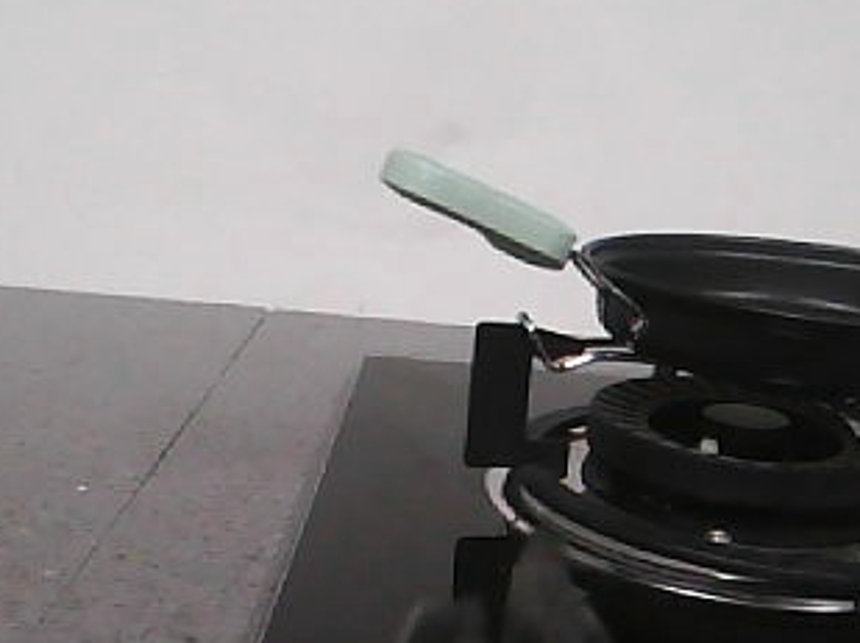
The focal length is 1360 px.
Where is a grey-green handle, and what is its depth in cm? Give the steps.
Location: (510, 226)
Opposite edges: (384, 162), (568, 254)
Apparent size = √((568 − 384)² + (254 − 162)²) = 206 px
Real size ≈ 6.1 cm
Distance = focal length × real size ÷ apparent size = 1360 × 6.1 ÷ 206 = 40.3 cm
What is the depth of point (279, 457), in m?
0.513
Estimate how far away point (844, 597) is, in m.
0.408
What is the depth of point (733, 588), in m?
0.403
